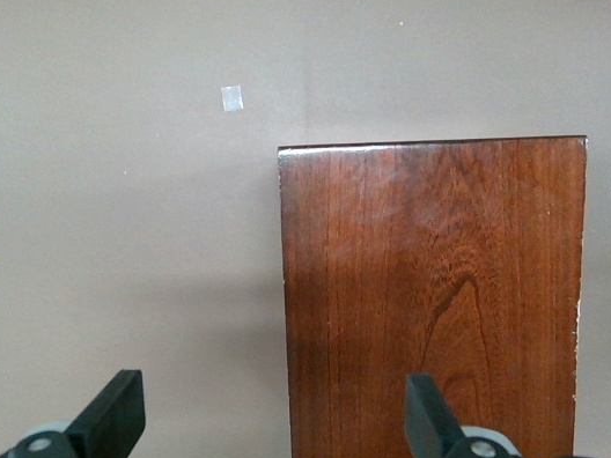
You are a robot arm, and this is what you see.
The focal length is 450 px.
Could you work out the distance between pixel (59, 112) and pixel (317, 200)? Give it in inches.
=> Around 15.2 in
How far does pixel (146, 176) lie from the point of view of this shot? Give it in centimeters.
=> Around 56.5 cm
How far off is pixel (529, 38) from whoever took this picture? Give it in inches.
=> Around 22.4 in
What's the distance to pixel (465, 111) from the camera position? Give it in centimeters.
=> Around 57.7 cm
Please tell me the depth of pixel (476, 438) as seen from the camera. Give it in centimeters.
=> Around 12.4 cm
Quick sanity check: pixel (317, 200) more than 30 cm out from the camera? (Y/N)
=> Y
